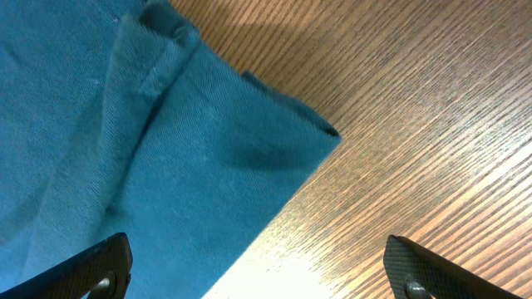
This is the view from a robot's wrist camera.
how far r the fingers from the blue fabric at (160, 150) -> 3.5 inches
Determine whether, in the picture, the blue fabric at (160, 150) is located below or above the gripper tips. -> above
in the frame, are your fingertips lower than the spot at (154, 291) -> no
